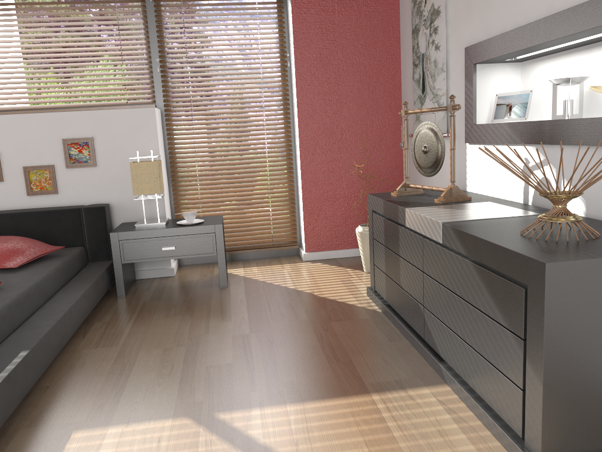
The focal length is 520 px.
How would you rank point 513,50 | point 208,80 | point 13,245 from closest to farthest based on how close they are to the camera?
point 513,50 < point 13,245 < point 208,80

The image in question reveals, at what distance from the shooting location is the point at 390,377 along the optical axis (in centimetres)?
205

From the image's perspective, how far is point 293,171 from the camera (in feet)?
13.5

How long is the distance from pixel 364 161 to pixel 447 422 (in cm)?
252

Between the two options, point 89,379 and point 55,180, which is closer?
point 89,379

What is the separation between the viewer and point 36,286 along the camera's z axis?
2.58 meters

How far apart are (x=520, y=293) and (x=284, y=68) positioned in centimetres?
298

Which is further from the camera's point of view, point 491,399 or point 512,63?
point 512,63

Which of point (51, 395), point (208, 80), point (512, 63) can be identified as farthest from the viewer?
point (208, 80)

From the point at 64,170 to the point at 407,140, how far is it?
2.34m

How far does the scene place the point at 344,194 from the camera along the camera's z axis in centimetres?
399

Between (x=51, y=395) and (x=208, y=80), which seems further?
(x=208, y=80)

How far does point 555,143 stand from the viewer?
2.11 m

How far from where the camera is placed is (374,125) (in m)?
3.93

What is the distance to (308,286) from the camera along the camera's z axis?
11.0ft

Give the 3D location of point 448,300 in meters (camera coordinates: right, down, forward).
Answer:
(0.55, 0.28, 1.94)

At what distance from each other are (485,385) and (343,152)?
2494 millimetres

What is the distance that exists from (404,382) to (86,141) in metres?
2.70

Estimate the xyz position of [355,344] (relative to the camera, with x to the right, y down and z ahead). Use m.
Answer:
(0.25, 0.54, 2.39)

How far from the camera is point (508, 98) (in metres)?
2.66

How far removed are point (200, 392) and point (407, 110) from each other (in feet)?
5.67

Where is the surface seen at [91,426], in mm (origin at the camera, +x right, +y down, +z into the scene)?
(-732, 699, 1821)

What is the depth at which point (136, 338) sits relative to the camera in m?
2.62
